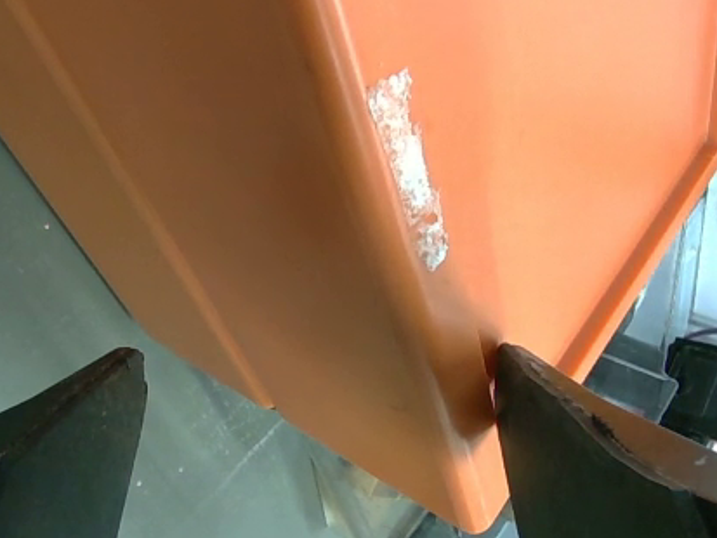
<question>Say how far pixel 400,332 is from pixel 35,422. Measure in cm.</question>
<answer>5.7</answer>
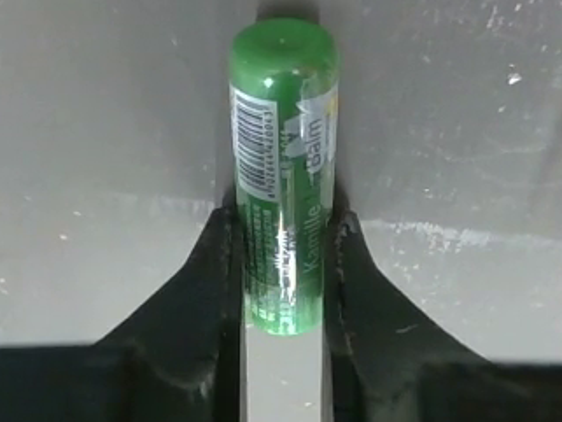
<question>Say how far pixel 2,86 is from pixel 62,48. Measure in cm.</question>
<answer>1.6</answer>
